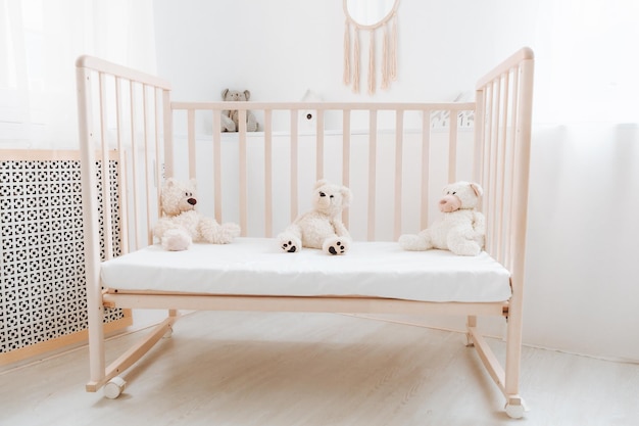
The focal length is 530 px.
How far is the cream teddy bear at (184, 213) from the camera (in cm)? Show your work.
Opposite edges: (153, 228), (240, 228)
Real size ≈ 30.4 cm
Apparent size = 240 - 153 = 87 px
Distance from the camera = focal length · real size / apparent size = 530 · 30.4 / 87 = 185.2 cm
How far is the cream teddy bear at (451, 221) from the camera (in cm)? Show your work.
Opposite edges: (399, 238), (485, 238)
Real size ≈ 27.2 cm
Apparent size = 485 - 399 = 86 px
Distance from the camera = focal length · real size / apparent size = 530 · 27.2 / 86 = 167.6 cm
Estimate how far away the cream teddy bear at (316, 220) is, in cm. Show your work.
Opposite edges: (325, 180), (325, 252)
Real size ≈ 24.5 cm
Apparent size = 252 - 180 = 72 px
Distance from the camera = focal length · real size / apparent size = 530 · 24.5 / 72 = 180.3 cm
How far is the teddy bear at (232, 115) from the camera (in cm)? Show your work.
Opposite edges: (228, 88), (228, 132)
Real size ≈ 21.7 cm
Apparent size = 132 - 88 = 44 px
Distance from the camera = focal length · real size / apparent size = 530 · 21.7 / 44 = 261.4 cm
